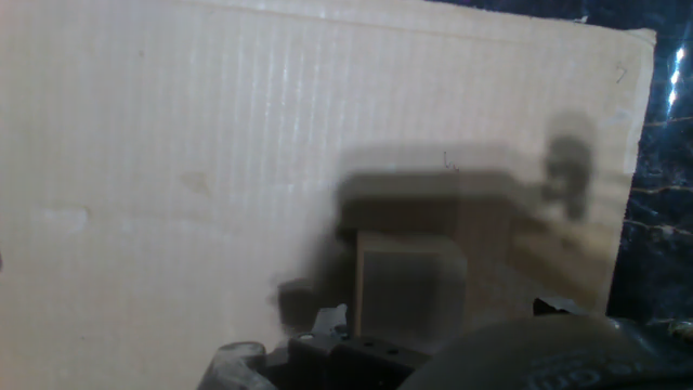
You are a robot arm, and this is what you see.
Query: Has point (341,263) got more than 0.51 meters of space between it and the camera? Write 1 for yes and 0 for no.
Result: 0
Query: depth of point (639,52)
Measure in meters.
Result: About 0.266 meters
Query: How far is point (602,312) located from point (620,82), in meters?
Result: About 0.132 meters
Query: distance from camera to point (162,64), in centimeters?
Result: About 25.3 centimeters
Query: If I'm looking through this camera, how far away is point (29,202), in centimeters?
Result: About 26.1 centimeters
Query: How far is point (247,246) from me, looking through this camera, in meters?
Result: About 0.271 meters
